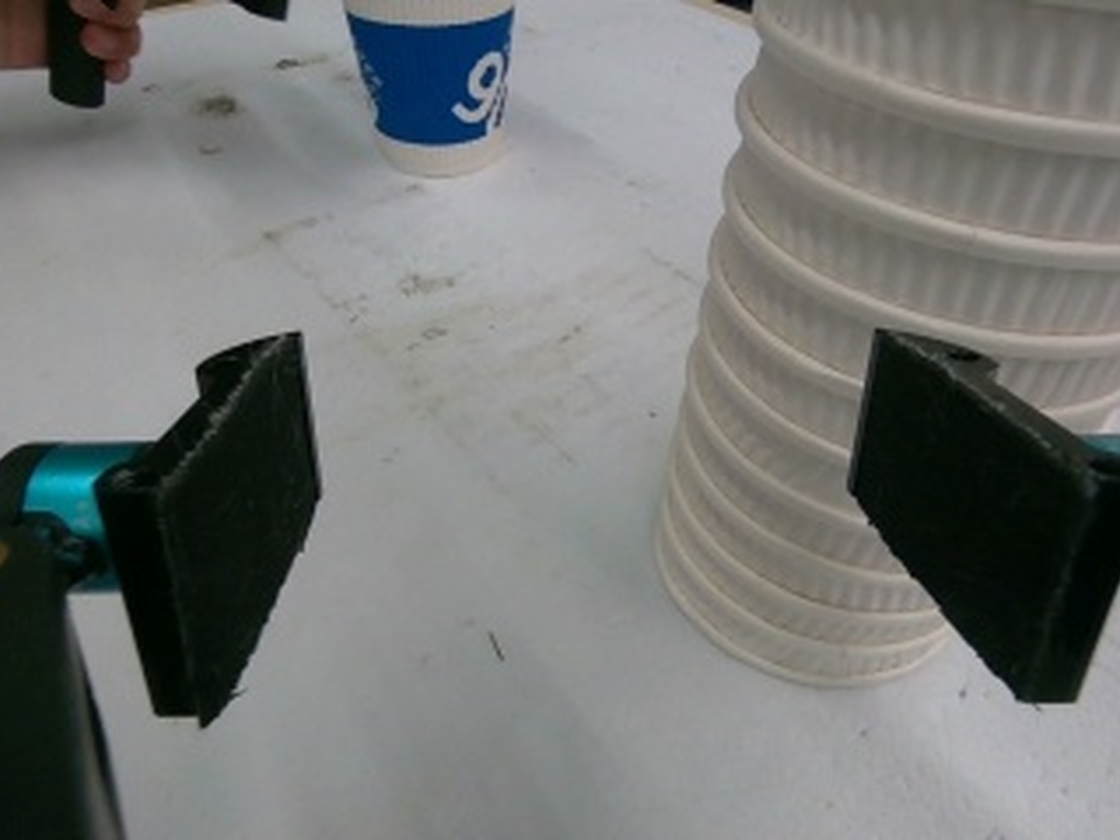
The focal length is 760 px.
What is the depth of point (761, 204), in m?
0.126
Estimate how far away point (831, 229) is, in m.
0.114
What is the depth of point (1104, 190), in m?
0.093
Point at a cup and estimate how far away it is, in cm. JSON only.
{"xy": [428, 43], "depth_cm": 30.9}
